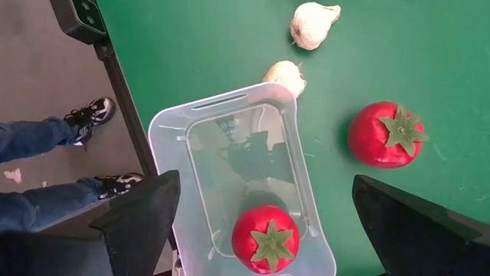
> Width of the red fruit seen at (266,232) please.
66 mm or so.
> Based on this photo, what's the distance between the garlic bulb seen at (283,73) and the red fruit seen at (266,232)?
163 mm
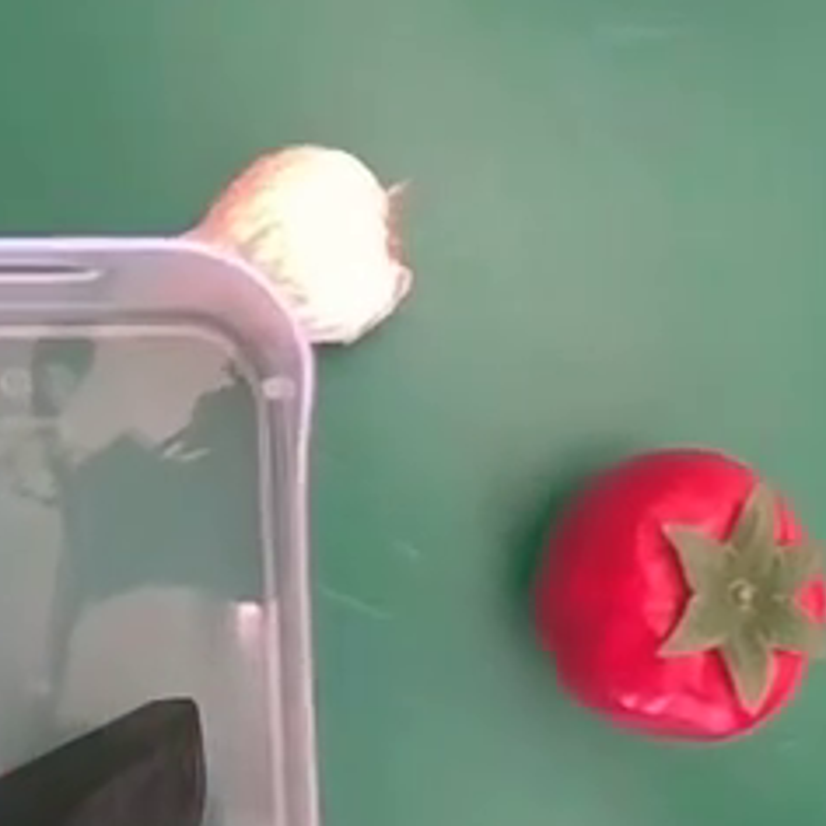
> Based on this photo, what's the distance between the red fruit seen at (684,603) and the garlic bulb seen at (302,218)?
118 mm
